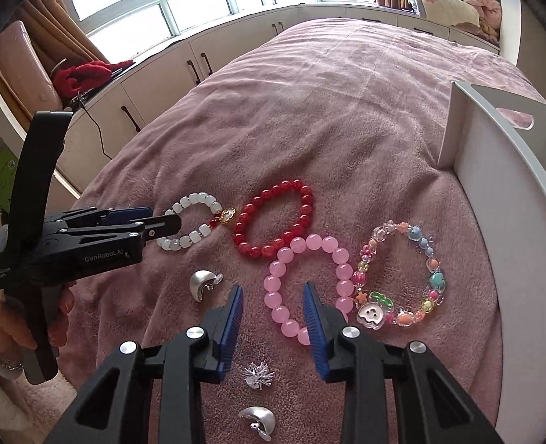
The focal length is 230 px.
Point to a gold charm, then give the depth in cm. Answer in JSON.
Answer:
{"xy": [227, 216], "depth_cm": 19.4}

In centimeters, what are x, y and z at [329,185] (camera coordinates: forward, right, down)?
(18.9, 4.8, -3.1)

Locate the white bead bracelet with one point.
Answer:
(196, 225)

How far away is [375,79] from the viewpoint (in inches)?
10.37

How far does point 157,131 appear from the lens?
301 mm

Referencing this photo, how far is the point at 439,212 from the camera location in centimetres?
15.3

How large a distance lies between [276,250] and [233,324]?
0.090 meters

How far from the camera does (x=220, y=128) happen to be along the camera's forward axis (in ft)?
0.865

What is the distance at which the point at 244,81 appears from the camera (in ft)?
1.036

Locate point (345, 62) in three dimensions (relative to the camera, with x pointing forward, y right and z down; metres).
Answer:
(0.309, 0.125, -0.281)

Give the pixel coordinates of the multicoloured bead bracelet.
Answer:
[402, 277]

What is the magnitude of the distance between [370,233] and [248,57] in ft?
1.518

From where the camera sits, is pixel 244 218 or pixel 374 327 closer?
pixel 374 327

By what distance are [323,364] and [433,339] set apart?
103 millimetres

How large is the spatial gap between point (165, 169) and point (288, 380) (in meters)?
0.248

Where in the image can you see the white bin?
[494, 215]

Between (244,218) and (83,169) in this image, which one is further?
(83,169)

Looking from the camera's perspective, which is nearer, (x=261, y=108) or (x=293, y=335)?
(x=293, y=335)

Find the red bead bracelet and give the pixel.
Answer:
[276, 222]

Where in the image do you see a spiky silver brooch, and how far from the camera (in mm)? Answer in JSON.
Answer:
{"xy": [257, 378], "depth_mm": 123}

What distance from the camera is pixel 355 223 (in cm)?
16.5

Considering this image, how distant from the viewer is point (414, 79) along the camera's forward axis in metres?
0.251

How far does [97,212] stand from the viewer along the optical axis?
6.80 inches
